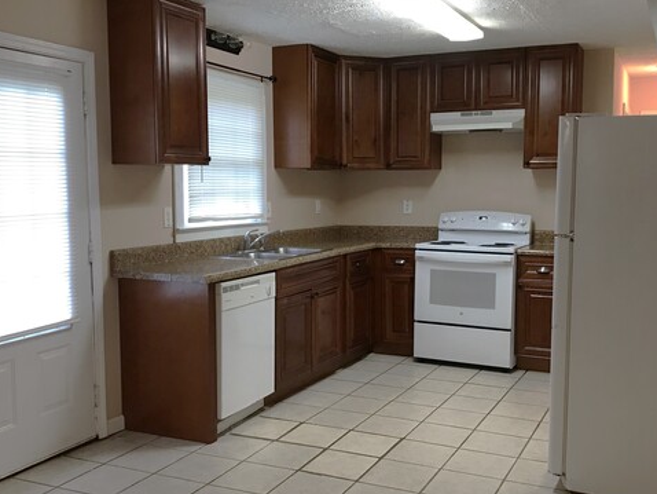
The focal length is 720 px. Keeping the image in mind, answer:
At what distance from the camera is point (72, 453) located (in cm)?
367

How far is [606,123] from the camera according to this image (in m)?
2.97

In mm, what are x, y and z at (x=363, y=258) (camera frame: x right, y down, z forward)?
(272, 85, 5561)

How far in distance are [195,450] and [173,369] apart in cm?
44

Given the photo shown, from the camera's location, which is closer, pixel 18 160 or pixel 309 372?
pixel 18 160

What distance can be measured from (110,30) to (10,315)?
156cm

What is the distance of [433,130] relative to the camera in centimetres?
562

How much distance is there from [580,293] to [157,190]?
243cm

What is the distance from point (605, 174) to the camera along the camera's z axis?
2.98 metres

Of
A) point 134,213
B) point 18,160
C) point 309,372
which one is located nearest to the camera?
point 18,160

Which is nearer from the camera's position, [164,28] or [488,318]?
[164,28]

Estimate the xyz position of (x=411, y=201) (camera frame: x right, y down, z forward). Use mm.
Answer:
(713, -388, 6138)

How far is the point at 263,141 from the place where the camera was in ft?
17.4

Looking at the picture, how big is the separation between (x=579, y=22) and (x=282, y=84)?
6.98ft

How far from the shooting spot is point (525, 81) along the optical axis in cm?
531

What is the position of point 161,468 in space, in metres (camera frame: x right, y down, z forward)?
(-0.80, 1.06, 3.47)

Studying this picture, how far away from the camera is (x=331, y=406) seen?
14.6 feet

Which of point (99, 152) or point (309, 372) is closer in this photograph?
point (99, 152)

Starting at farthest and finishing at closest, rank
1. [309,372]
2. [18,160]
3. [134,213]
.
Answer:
[309,372]
[134,213]
[18,160]

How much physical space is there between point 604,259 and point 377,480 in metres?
1.43

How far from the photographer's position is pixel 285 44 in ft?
17.2

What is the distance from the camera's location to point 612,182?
297cm

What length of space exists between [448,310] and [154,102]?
2.71 metres
